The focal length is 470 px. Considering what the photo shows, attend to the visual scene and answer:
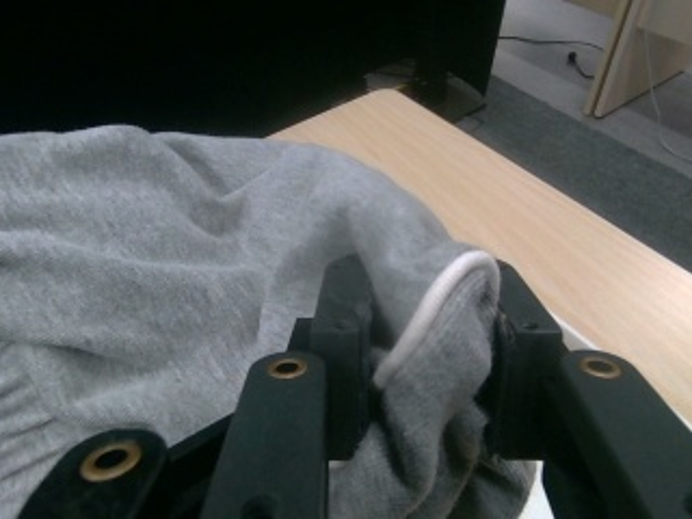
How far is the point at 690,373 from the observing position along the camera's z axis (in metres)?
0.348

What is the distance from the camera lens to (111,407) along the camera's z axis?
0.103 m

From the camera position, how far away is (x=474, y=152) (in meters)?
0.545

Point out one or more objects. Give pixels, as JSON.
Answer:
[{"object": "white drawstring cord", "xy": [429, 308]}]

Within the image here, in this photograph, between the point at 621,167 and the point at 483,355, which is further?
the point at 621,167

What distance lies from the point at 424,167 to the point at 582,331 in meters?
0.251

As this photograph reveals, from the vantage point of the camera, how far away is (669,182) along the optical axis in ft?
4.317

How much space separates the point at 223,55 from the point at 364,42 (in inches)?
17.58

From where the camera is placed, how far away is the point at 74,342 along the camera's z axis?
0.346ft

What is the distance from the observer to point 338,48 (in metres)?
1.239

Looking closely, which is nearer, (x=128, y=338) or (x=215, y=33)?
(x=128, y=338)

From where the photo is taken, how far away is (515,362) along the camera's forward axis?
0.255 ft

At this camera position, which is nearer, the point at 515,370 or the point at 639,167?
the point at 515,370

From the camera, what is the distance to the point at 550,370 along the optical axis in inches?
2.96

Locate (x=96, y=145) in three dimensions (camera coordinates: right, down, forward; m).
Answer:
(-0.070, -0.032, 0.136)

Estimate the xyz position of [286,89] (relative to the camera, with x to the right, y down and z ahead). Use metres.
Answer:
(-0.149, -0.431, 1.200)

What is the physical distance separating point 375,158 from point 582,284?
0.882 ft

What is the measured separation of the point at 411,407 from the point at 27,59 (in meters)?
0.983
